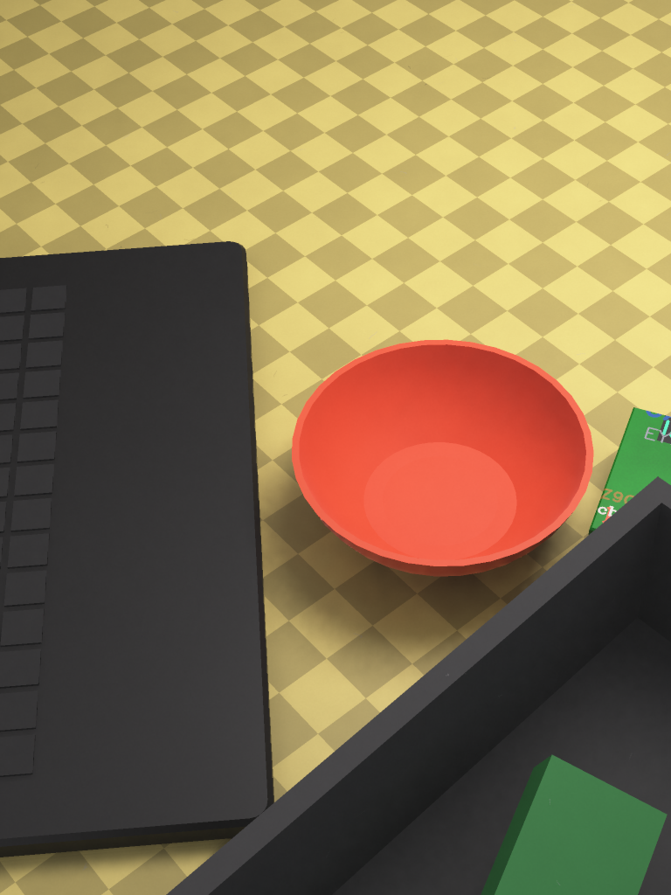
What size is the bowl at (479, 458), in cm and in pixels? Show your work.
Actual size ≈ 12.1 cm
Endpoints: (292, 458), (592, 458)
Apparent size = 592 - 292 = 300 px
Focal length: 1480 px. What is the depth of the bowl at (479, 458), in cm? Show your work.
Distance from the camera = focal length · actual size / apparent size = 1480 · 12.1 / 300 = 59.7 cm
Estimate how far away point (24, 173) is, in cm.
79.1
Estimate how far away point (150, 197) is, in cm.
77.3
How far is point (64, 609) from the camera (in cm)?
58.7
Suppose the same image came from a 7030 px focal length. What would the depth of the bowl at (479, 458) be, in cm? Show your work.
Distance from the camera = focal length · actual size / apparent size = 7030 · 12.1 / 300 = 283.5 cm
